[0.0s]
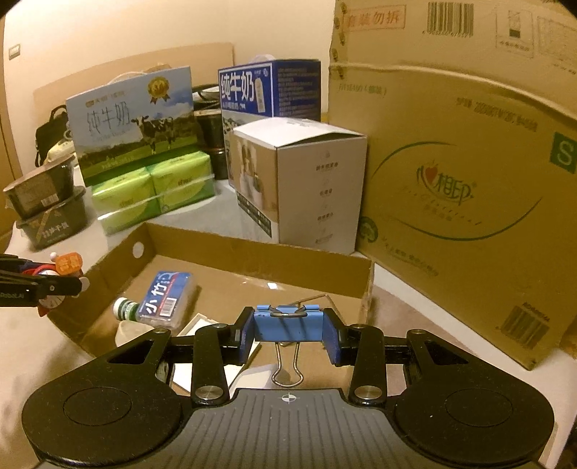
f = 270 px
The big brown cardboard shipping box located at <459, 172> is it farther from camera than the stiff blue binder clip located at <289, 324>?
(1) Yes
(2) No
1

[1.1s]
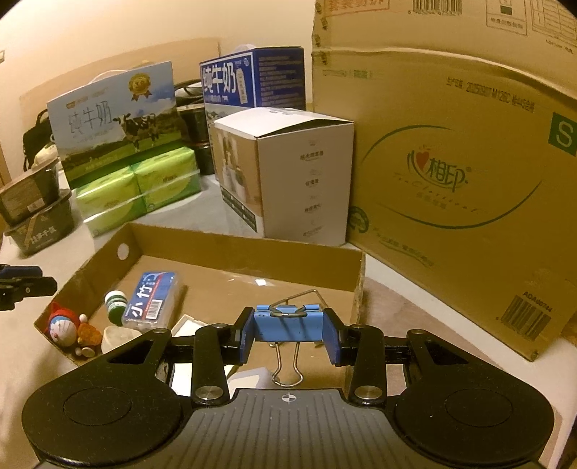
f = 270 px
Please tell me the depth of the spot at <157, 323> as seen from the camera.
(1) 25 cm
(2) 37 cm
1

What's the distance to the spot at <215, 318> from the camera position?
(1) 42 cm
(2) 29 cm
2

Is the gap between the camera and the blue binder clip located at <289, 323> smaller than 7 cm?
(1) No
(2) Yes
1

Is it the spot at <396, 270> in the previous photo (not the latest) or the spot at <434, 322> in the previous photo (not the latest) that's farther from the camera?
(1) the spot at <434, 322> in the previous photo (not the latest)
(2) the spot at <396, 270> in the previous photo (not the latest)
2

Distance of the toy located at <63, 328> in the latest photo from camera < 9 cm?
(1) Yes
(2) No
2

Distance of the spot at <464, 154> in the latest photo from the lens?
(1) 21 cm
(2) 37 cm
1

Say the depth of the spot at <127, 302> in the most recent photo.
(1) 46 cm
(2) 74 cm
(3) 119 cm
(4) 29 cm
4

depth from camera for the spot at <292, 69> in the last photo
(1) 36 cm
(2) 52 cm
1

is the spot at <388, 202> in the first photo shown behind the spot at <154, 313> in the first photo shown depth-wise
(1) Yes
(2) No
1

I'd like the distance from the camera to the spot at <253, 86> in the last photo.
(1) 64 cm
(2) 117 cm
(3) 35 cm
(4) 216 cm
3

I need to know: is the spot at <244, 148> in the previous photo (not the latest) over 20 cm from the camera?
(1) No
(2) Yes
2

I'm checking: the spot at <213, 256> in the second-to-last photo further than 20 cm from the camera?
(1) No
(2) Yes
2

